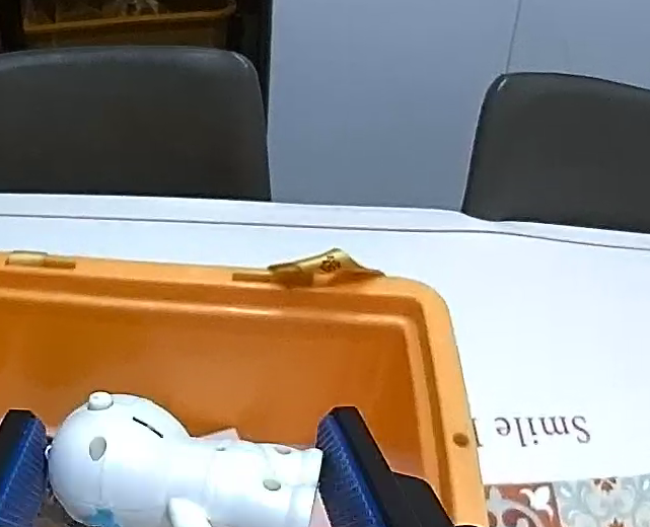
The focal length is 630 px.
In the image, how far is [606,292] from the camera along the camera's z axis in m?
0.566

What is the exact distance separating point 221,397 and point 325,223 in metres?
0.275

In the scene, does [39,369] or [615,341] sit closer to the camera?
[39,369]

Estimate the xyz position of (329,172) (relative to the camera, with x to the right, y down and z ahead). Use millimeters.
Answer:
(9, -149, 1031)

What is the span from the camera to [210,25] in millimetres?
996

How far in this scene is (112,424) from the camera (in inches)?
4.01

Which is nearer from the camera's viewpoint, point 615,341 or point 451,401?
point 451,401

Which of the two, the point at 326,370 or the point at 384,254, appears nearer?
the point at 326,370

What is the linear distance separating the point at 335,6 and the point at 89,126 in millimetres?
433

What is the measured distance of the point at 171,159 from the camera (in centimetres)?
62.0

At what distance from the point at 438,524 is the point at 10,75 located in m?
0.628

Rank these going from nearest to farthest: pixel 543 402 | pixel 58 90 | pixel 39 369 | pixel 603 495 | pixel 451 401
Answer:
pixel 451 401
pixel 39 369
pixel 603 495
pixel 543 402
pixel 58 90

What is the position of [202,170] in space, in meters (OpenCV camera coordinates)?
(-0.124, -0.096, 0.630)

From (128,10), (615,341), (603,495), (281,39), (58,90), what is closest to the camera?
(603,495)

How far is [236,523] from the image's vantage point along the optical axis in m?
0.099

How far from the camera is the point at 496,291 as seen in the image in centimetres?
54.8

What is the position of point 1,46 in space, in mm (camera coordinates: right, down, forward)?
(-570, -404, 977)

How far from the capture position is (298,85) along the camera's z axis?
92.3cm

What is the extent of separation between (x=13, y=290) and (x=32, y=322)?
21mm

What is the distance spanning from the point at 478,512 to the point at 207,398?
180mm

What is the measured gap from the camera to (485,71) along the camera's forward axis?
0.958 meters

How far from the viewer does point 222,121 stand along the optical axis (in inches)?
24.26

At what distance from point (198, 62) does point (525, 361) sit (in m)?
0.417
